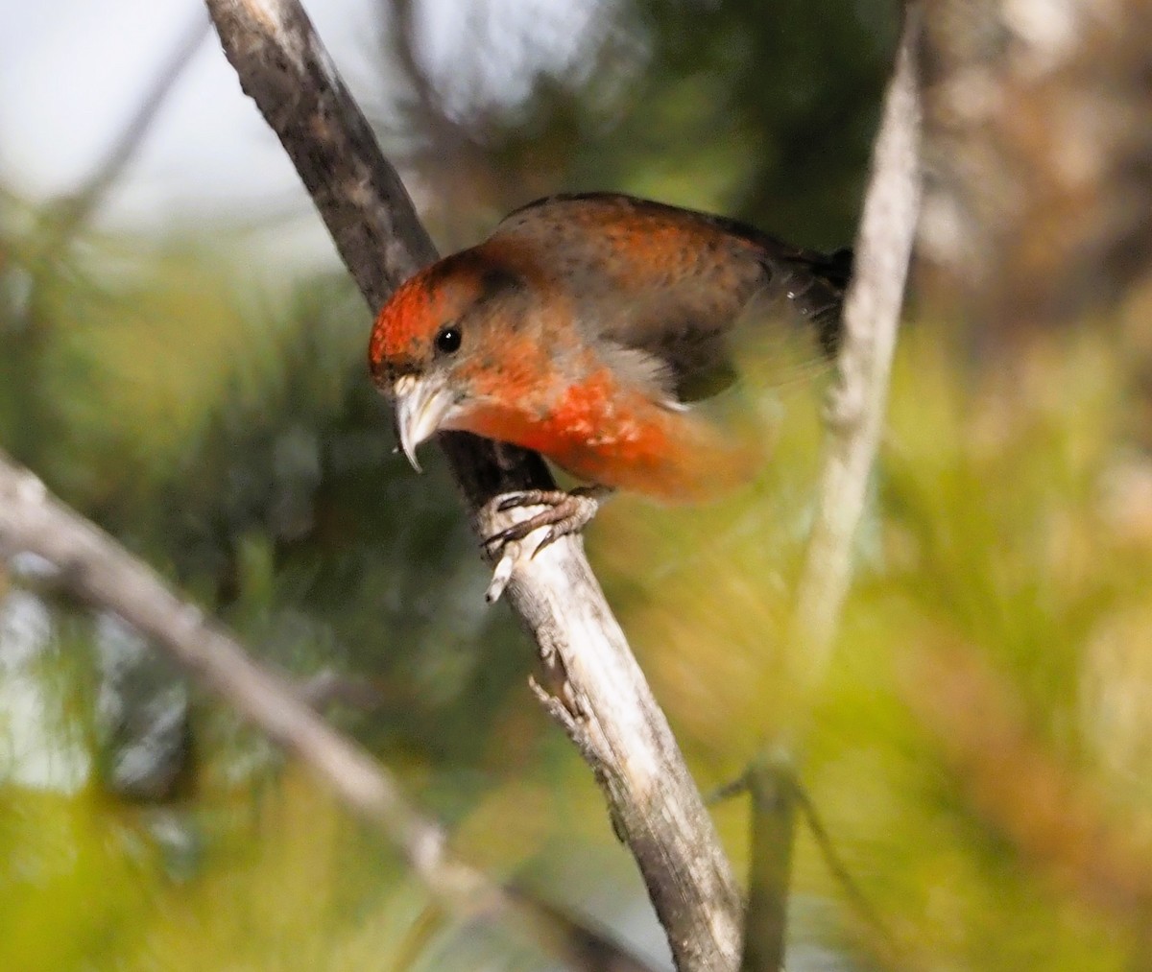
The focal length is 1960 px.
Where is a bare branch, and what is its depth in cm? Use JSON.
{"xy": [846, 459], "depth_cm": 34.1}
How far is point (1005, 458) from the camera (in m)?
0.33
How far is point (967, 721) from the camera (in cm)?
32.6
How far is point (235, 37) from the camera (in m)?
0.51
